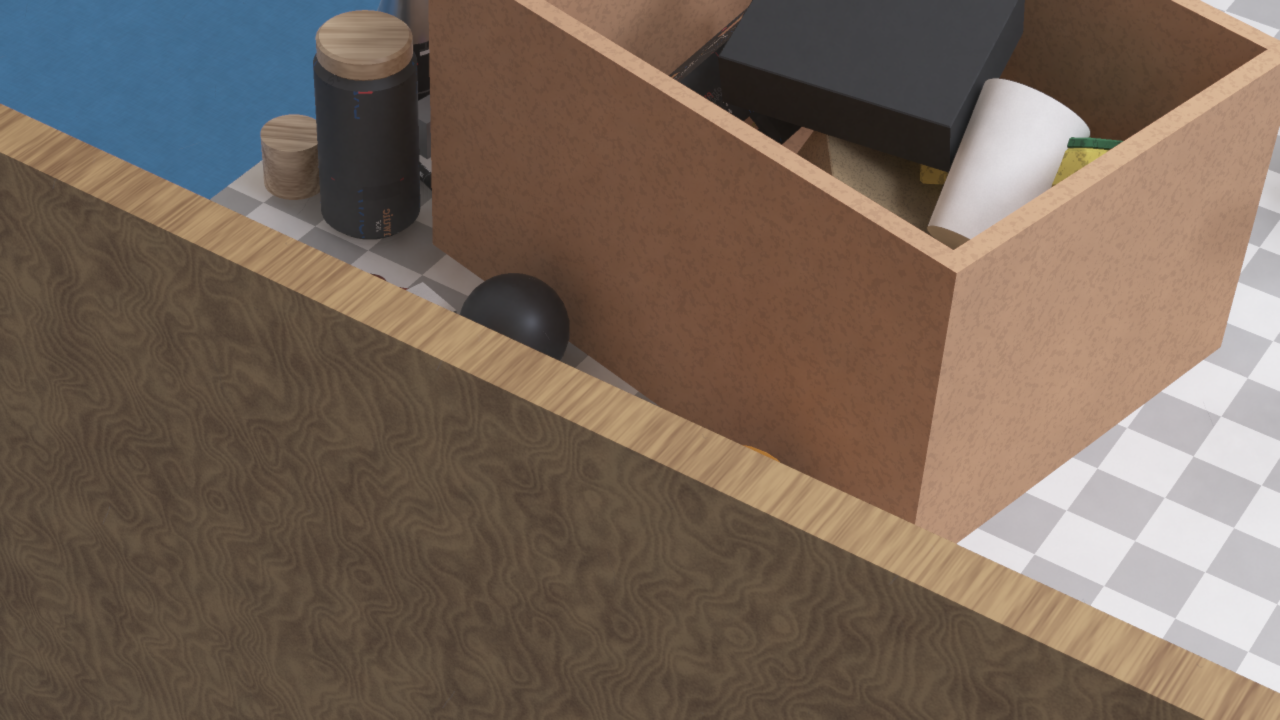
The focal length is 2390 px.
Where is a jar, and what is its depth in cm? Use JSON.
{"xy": [367, 124], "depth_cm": 146.6}
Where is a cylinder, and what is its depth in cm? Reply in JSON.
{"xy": [290, 157], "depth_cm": 153.8}
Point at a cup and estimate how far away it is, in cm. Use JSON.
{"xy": [1002, 159], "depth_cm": 134.7}
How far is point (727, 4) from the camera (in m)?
1.608
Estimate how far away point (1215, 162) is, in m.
1.338
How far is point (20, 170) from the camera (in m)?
0.782
